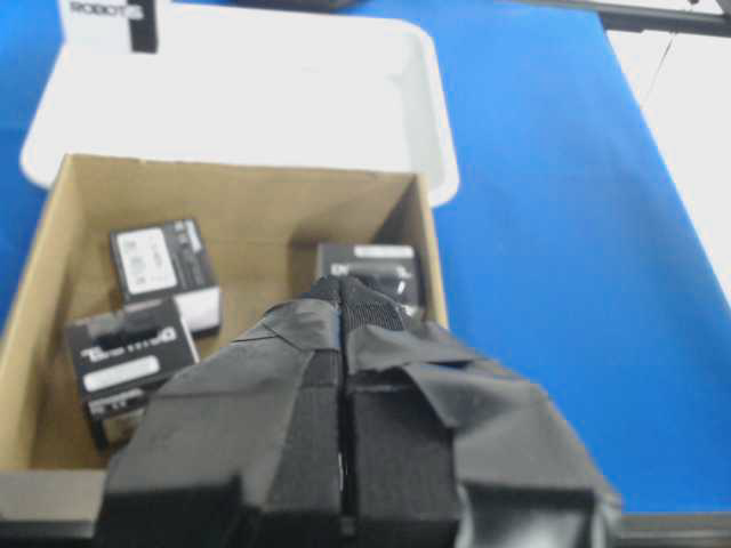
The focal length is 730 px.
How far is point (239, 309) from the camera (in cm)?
41.7
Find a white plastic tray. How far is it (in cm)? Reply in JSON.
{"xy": [264, 103], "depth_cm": 54.5}
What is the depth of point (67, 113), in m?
0.48
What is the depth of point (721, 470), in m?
0.39
